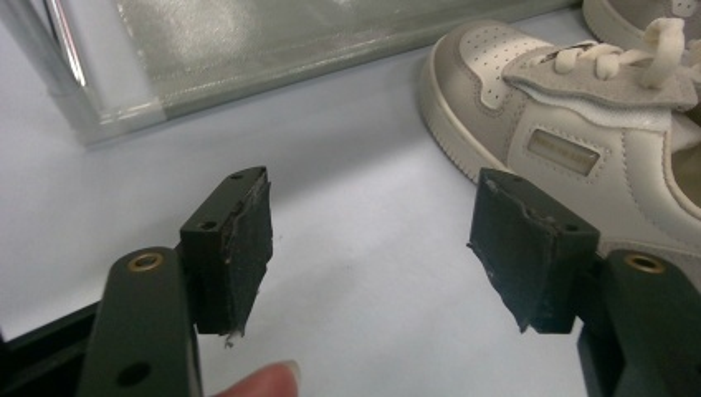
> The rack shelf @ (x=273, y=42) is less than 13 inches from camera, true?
yes
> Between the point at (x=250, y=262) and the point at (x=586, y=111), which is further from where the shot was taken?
The more distant is the point at (x=586, y=111).
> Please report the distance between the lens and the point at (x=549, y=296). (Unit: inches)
3.0 inches.
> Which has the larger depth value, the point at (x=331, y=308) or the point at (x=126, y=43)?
The point at (x=126, y=43), it's more distant.
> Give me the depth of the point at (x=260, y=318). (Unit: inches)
Around 5.0 inches.
